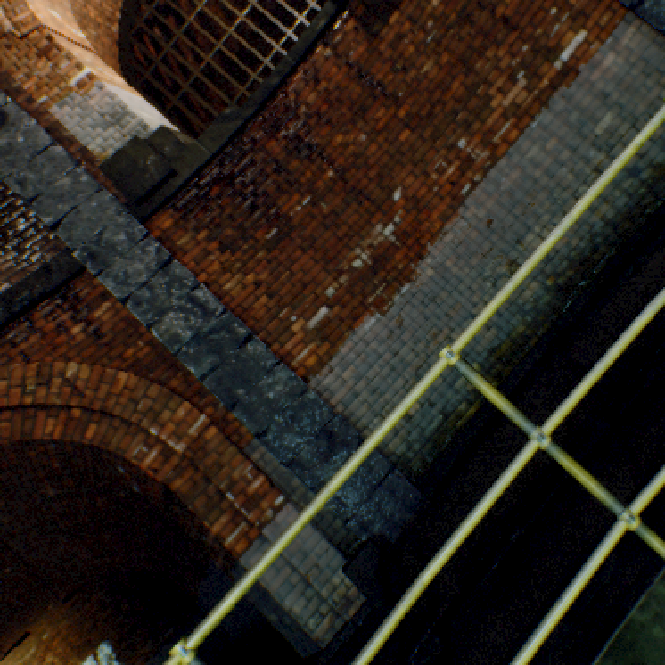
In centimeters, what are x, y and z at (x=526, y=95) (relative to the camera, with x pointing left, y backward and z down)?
(-199, -538, -244)

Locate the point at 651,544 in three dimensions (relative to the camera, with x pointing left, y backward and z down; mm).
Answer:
(-1276, -2194, 838)

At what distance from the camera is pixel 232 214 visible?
21.0 ft

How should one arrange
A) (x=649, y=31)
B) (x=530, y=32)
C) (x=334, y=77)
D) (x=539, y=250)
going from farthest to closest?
1. (x=334, y=77)
2. (x=530, y=32)
3. (x=649, y=31)
4. (x=539, y=250)

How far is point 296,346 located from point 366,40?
11.2 feet

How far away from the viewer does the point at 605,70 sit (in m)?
4.98

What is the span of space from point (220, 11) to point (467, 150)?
27.6 ft

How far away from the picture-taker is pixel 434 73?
5730 mm

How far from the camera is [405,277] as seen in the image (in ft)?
19.6

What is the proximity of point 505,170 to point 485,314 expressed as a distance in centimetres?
379

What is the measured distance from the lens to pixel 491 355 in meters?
5.73

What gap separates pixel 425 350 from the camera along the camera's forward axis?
19.3ft

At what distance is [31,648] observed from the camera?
1709 centimetres

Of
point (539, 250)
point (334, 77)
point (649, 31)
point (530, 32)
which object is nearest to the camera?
point (539, 250)

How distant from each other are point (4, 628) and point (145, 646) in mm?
5480

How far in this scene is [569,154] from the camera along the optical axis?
17.4ft

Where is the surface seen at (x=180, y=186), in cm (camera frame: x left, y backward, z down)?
(160, -645, -163)

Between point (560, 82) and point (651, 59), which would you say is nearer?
point (651, 59)

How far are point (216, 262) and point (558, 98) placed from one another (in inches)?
156

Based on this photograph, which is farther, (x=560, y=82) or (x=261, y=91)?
(x=261, y=91)

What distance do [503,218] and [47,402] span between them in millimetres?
4713

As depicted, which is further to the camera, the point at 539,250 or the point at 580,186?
the point at 580,186

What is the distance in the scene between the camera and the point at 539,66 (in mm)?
5259
